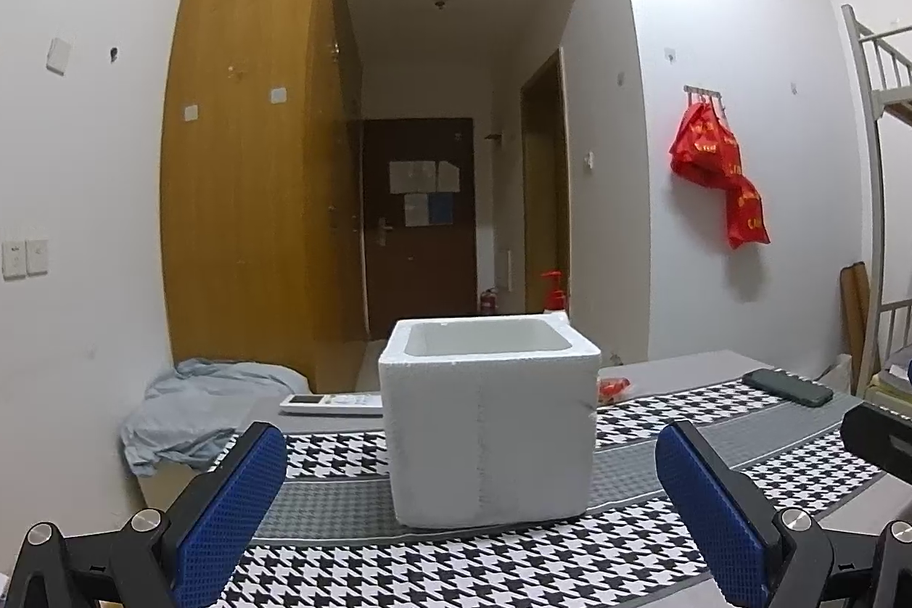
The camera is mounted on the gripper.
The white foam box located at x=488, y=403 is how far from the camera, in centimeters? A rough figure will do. 34 centimeters.
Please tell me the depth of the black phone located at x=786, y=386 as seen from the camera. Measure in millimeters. 583 millimeters.
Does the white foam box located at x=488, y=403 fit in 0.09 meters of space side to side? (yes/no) No.
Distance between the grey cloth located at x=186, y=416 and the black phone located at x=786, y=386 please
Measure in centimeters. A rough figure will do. 147 centimeters.
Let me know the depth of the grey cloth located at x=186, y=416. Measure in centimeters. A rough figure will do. 110 centimeters.
